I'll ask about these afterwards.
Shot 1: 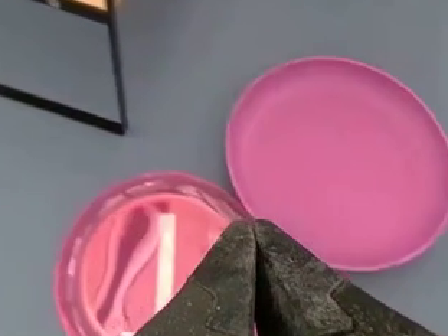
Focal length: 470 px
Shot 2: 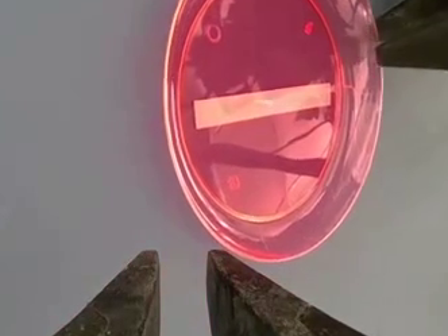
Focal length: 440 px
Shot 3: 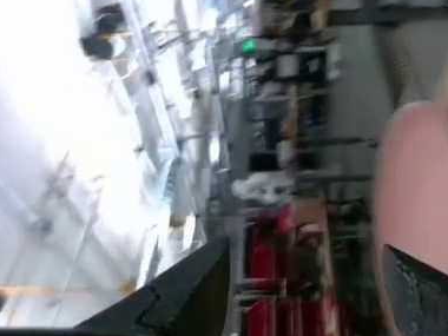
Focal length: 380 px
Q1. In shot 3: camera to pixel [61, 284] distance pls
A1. 3.246 m

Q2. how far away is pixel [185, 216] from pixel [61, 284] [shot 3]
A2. 1.770 m

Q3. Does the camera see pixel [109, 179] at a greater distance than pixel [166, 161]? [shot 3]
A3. no

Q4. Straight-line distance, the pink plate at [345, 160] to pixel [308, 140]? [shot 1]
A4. 0.036 m

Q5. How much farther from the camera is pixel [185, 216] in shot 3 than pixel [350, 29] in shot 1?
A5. 4.271 m

